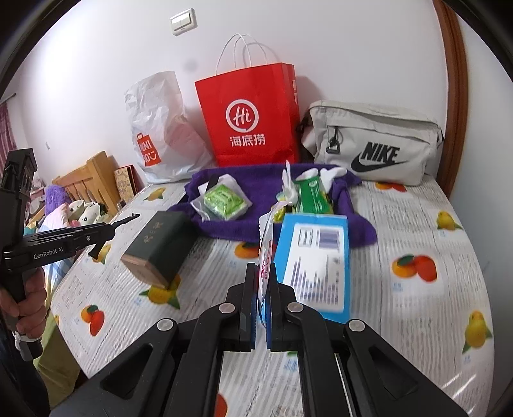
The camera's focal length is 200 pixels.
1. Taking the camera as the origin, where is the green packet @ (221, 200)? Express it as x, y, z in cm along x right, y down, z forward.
[-7.2, -3.3, 35.9]
